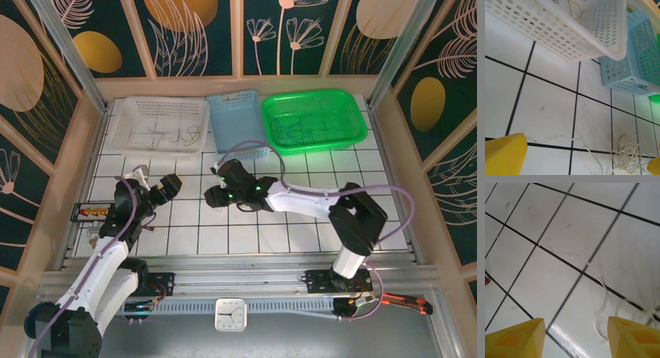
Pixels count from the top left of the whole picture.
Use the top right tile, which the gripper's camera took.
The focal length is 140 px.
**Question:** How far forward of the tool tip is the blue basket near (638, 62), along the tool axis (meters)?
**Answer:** 0.411m

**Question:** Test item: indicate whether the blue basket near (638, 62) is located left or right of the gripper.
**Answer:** Right

